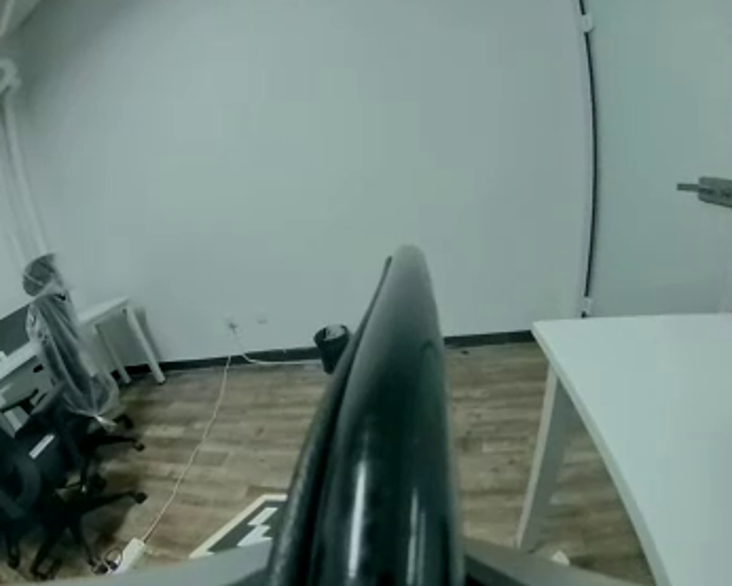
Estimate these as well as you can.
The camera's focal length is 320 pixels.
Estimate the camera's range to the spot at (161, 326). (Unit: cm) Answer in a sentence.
Measured from the camera, the spot at (161, 326) is 231.6 cm away.
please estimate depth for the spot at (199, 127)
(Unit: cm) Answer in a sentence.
From the viewpoint of this photo, the spot at (199, 127) is 179.1 cm away.
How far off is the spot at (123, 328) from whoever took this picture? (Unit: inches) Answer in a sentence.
The spot at (123, 328) sits 92.0 in from the camera.
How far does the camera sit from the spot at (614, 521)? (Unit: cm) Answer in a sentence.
The camera is separated from the spot at (614, 521) by 69.0 cm.
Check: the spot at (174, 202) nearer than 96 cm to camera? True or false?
False
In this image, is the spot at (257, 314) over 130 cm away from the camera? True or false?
True
